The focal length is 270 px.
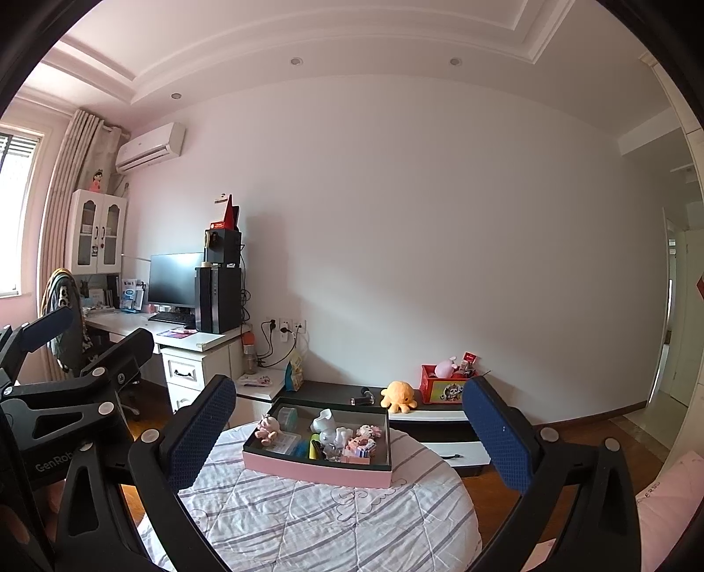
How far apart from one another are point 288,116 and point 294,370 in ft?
5.478

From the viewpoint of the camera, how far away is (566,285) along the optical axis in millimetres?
1395

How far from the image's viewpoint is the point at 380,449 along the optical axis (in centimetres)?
51.1

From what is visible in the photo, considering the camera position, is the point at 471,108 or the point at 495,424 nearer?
the point at 495,424

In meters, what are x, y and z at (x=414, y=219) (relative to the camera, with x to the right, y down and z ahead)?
(0.392, -0.478, 1.497)

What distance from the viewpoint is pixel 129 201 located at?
174.3 cm

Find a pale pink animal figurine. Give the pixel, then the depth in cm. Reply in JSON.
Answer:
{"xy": [266, 428], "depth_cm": 49.0}

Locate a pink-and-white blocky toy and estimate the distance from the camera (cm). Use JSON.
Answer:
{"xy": [363, 445], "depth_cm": 48.0}

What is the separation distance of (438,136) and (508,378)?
5.332 feet

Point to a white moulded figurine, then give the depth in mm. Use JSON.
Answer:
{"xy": [324, 421], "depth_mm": 557}

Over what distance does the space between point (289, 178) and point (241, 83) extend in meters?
0.998

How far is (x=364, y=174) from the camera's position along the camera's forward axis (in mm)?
1510

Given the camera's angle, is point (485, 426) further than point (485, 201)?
No

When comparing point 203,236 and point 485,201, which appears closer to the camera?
point 485,201

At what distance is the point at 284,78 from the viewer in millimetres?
1462

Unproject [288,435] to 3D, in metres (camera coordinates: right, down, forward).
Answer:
(-0.121, 0.279, 0.507)

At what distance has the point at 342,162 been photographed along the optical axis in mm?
1518

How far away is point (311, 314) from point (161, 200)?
1.555 metres

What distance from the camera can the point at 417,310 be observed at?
152.9cm

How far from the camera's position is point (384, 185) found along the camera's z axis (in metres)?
1.502

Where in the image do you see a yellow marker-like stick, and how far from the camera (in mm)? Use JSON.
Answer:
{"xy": [314, 441], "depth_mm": 493}
